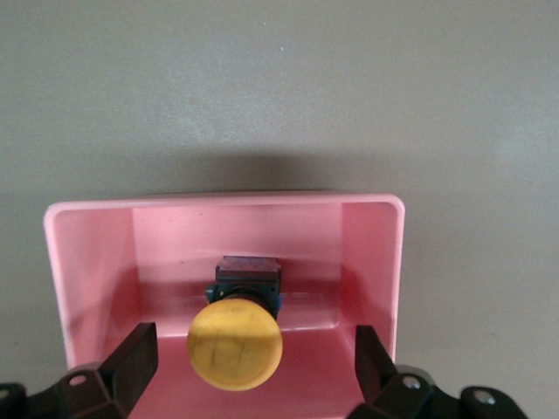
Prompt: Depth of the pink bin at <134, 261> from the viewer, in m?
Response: 0.200 m

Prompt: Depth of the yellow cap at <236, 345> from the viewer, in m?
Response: 0.132 m

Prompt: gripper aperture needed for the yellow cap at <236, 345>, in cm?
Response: 3.7 cm

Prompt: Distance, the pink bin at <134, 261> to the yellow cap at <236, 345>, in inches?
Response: 3.9 in

